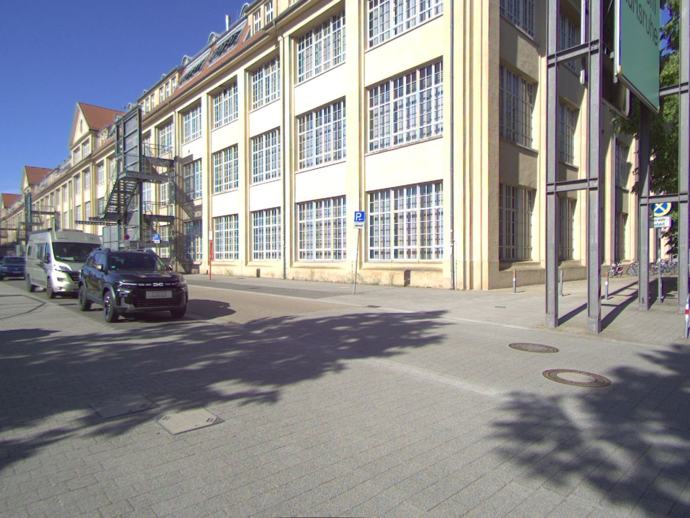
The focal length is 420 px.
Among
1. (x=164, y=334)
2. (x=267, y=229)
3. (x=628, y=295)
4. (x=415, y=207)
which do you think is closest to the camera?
(x=164, y=334)

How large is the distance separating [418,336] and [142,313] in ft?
23.5

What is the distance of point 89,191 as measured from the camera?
6056 centimetres

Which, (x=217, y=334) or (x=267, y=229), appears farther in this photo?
(x=267, y=229)

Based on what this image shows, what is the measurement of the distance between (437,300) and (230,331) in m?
7.54

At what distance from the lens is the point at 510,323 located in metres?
10.1

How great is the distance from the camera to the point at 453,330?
8.60 m

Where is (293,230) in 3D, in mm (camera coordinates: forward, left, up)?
(26881, 3255, 1735)

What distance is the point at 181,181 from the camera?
3987 cm

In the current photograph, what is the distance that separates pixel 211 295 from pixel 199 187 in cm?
2498

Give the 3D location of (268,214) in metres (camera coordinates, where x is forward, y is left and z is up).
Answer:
(29.83, 5.48, 3.00)

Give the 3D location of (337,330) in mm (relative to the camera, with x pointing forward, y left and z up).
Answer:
(8407, 155, -1372)

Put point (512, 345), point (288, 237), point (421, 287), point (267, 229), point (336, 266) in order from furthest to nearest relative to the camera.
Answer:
point (267, 229) → point (288, 237) → point (336, 266) → point (421, 287) → point (512, 345)

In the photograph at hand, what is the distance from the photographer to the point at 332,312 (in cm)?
1074

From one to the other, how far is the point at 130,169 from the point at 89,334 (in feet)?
93.4

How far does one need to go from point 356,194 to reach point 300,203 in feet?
18.1

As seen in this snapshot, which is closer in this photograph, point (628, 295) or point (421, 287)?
point (628, 295)

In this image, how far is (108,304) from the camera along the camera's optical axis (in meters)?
9.20

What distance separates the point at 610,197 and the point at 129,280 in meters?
35.3

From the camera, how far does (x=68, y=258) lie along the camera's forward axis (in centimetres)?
1501

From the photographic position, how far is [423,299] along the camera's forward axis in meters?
14.1

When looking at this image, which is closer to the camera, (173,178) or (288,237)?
(288,237)

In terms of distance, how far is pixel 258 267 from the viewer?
2976 centimetres
